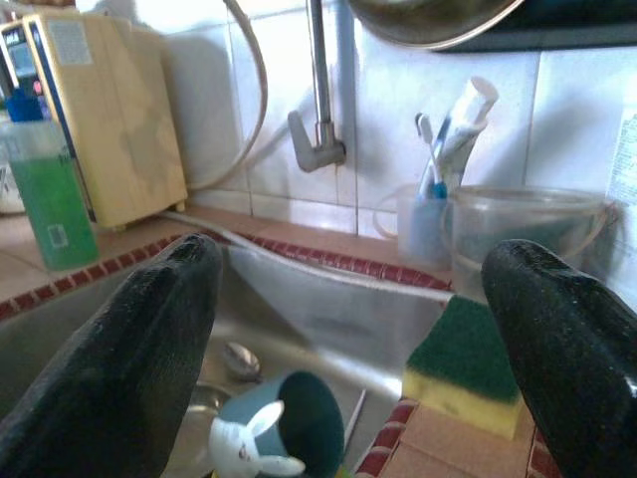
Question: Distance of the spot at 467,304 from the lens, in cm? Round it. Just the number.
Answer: 31

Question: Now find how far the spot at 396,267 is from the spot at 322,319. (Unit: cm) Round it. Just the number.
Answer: 12

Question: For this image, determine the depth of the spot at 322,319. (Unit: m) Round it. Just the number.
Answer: 0.49

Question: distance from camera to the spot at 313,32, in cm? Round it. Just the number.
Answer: 43

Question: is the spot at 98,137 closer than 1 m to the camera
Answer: Yes.

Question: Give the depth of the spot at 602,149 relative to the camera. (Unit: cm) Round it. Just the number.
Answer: 35

